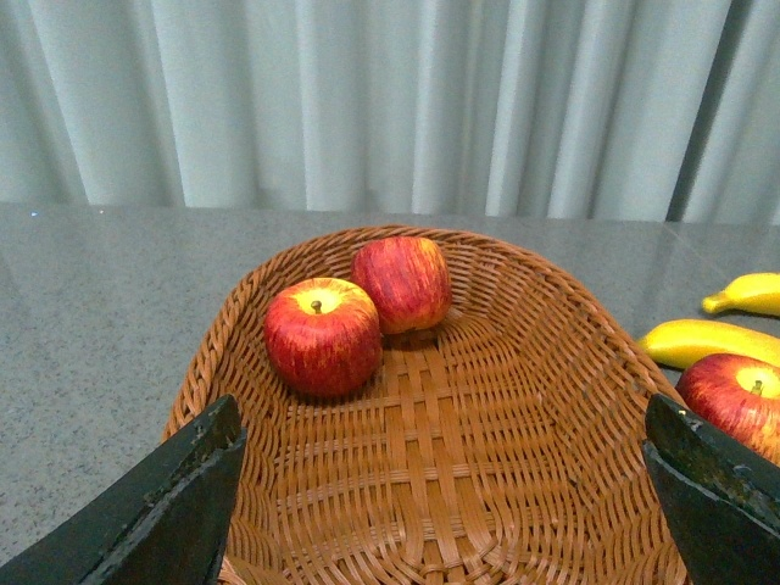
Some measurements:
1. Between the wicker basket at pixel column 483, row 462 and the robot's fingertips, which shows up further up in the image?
the robot's fingertips
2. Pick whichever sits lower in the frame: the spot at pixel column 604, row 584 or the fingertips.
the spot at pixel column 604, row 584
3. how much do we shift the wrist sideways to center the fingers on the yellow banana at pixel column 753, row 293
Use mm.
307 to the right
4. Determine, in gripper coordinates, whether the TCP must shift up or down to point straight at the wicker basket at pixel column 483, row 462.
down
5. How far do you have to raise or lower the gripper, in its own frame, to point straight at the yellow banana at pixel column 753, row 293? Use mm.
134 down
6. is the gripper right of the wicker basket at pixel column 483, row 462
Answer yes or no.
no
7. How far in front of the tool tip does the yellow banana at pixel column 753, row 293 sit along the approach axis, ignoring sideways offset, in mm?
287
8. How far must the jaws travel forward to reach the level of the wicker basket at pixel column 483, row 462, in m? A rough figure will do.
0.11
